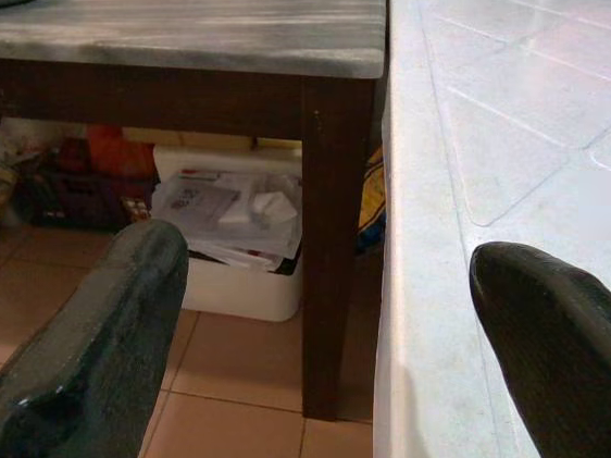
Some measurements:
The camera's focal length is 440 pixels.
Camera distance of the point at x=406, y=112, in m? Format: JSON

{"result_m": 0.260}

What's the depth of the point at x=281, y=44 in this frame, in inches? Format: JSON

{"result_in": 13.2}

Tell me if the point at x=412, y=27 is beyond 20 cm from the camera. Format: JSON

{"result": true}

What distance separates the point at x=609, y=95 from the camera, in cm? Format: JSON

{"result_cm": 28.1}

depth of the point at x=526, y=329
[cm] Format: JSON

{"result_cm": 8.0}

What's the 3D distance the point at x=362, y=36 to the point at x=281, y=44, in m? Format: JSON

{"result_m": 0.066}

